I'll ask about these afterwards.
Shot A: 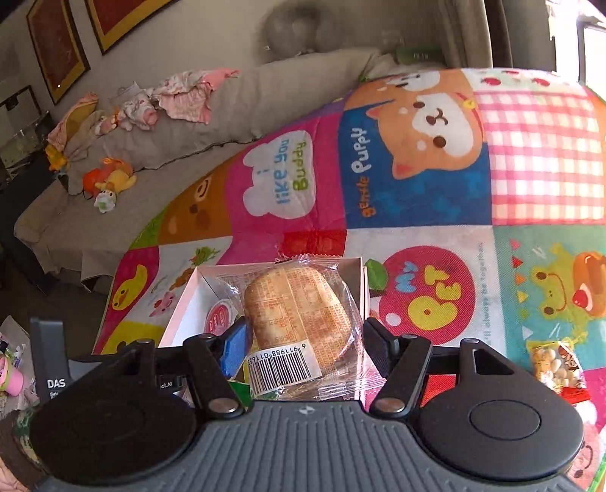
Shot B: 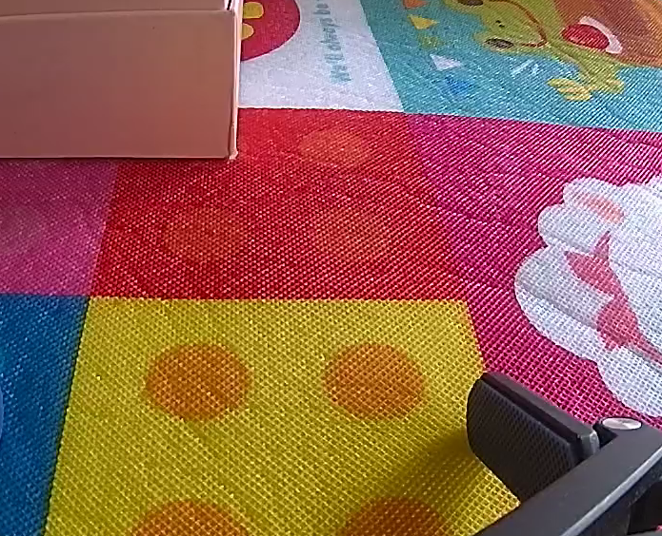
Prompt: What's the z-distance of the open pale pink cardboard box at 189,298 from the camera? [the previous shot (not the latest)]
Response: about 30.8 centimeters

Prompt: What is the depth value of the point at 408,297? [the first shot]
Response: about 30.3 centimeters

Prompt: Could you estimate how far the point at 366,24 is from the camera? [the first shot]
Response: about 79.6 centimeters

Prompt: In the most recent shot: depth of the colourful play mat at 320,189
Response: about 22.4 centimeters

